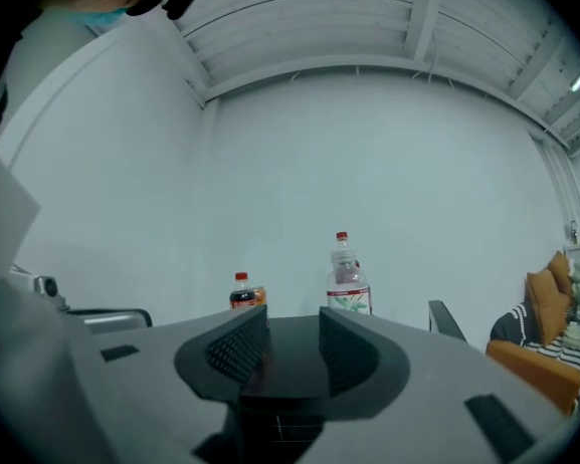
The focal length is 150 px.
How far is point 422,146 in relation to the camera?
0.70 meters

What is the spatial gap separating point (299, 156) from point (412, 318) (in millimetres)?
1066

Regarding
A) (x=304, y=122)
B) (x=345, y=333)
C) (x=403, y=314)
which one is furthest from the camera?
(x=304, y=122)

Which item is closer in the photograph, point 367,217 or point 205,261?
point 367,217

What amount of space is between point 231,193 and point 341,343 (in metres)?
0.94

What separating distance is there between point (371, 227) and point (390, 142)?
1.885 feet

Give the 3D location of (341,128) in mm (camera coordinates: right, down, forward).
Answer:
(324, -664, 832)

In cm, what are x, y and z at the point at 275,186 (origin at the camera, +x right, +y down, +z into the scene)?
(-7.9, -25.8, 83.5)

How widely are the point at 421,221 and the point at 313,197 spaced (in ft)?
1.93

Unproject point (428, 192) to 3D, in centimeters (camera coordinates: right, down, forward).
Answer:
(76.4, -22.3, 65.1)

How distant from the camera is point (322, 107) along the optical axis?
896 millimetres

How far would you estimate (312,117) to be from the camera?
2.929 feet

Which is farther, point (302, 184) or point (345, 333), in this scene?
point (302, 184)

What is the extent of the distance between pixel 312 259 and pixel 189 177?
0.98 m

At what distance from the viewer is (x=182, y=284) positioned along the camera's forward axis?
74.7 cm

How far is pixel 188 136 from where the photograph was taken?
0.92 m

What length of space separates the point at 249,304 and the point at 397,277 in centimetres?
67.8

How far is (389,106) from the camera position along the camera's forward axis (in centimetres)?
79.6

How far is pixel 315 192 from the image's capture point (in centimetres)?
78.3

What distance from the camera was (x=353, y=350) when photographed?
0.06m

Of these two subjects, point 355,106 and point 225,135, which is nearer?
point 355,106

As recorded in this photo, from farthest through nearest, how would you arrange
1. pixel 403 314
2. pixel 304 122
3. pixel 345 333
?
1. pixel 304 122
2. pixel 403 314
3. pixel 345 333

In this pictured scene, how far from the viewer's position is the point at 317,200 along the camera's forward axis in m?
0.77
